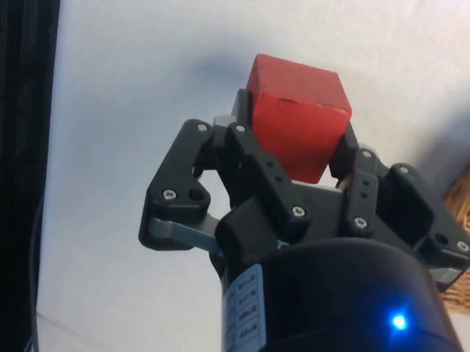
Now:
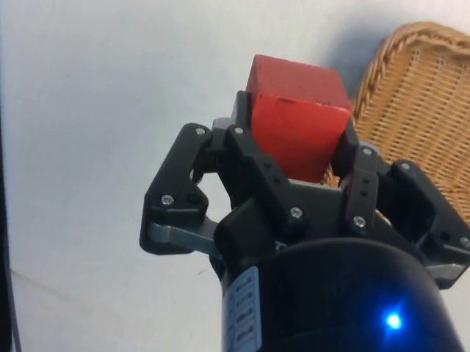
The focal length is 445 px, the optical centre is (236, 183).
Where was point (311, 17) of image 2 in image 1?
[426, 89]
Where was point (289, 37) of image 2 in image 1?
[395, 108]
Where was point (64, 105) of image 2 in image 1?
[123, 156]
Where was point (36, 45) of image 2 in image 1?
[100, 90]
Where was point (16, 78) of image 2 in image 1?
[72, 123]
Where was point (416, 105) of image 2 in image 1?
out of view
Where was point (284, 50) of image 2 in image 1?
[386, 121]
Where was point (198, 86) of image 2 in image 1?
hidden
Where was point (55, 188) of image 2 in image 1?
[98, 237]
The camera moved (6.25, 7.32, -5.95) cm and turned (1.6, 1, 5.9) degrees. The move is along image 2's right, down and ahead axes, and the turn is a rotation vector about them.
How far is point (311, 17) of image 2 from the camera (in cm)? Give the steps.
In image 1: (426, 89)
Lens distortion: small
Corrected for the turn = (426, 89) rotated by (-1.6, -1, -5.9) degrees = (406, 84)
Shift in x = 406 − 311 = 95 px
Pixels from centre = 406 − 236 = 170 px
Depth = (focal length × move right − pixels from centre × move ahead) ÷ shift = (445 × 6.25 − 170 × (-5.95)) ÷ 95 = (2781.25 − (-1011.5)) ÷ 95 = 3792.75 ÷ 95 = 39.9 cm
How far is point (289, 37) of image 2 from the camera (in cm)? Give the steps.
In image 1: (395, 108)
Lens distortion: small
Corrected for the turn = (395, 108) rotated by (-1.6, -1, -5.9) degrees = (378, 106)
Shift in x = 378 − 289 = 89 px
Pixels from centre = 378 − 236 = 142 px
Depth = (focal length × move right − pixels from centre × move ahead) ÷ shift = (445 × 6.25 − 142 × (-5.95)) ÷ 89 = (2781.25 − (-844.9)) ÷ 89 = 3626.15 ÷ 89 = 40.7 cm
